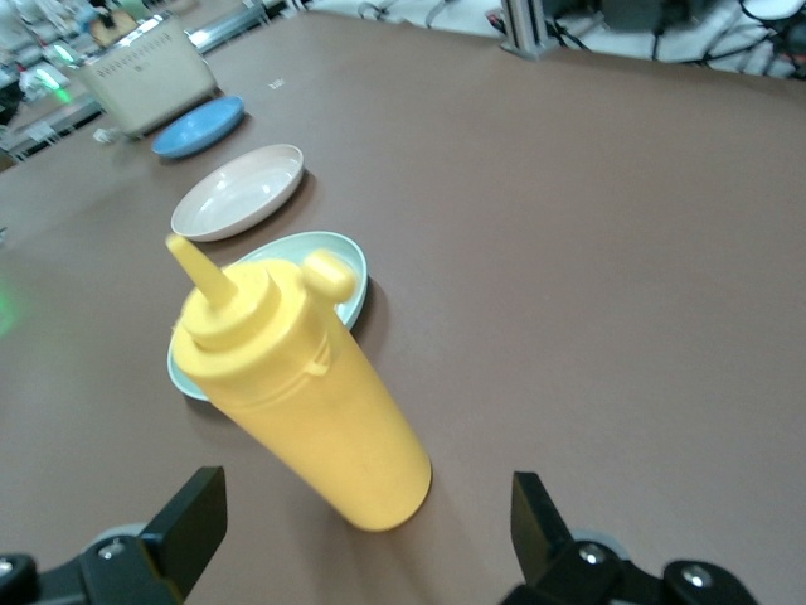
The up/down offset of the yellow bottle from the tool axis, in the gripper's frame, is 44 mm up.
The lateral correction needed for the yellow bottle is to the left.
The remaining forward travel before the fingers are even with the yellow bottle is 20 mm.
